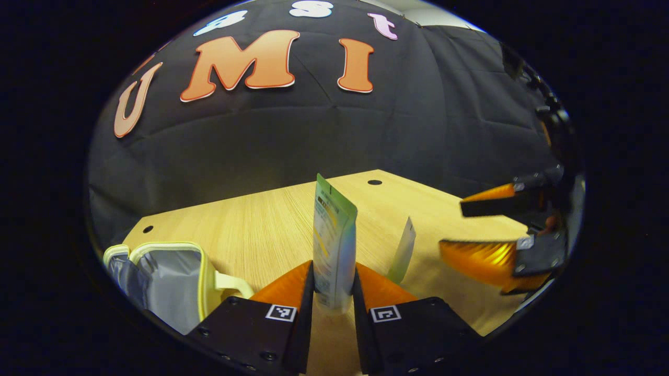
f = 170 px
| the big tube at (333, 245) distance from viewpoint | 10.0 cm |
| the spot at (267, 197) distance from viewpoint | 54.2 cm |
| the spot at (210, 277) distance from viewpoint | 15.6 cm |
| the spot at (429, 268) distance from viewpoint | 22.1 cm |
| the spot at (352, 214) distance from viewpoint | 9.5 cm |
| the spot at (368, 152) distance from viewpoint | 71.5 cm |
